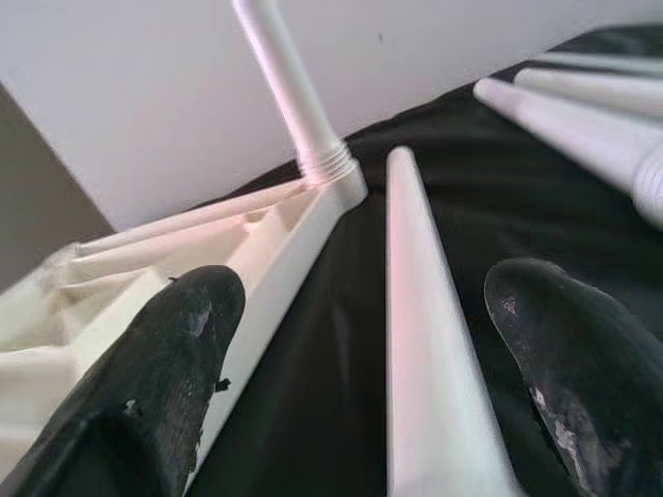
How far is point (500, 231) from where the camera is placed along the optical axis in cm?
22.2

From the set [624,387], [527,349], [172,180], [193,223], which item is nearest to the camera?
[624,387]

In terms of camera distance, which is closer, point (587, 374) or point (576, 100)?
point (587, 374)

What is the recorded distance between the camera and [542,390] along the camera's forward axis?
7.8 centimetres

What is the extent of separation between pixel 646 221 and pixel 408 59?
1.410ft

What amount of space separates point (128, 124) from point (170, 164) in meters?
0.074

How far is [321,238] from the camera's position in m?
0.328

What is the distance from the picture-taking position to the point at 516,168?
27.6 cm

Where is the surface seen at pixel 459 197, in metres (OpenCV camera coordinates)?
(0.084, -0.030, 0.274)

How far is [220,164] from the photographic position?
0.590 m

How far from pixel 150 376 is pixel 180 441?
1.3cm

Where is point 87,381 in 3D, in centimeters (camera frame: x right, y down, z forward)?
(-3.6, 2.0, 6.0)

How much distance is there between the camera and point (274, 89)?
372 millimetres

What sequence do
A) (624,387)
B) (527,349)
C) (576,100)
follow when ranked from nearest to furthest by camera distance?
(624,387) → (527,349) → (576,100)

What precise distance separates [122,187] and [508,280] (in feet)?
2.046

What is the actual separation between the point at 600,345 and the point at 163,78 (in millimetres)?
600

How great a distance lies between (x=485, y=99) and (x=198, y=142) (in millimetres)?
375

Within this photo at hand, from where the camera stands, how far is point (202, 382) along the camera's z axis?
74mm

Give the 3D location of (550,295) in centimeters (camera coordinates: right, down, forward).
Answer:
(4.2, 1.0, 7.9)

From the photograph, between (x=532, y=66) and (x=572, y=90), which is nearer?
(x=572, y=90)

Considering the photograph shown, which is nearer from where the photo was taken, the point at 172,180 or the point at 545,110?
the point at 545,110

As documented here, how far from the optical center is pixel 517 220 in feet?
0.740

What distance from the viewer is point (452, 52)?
54.4 cm
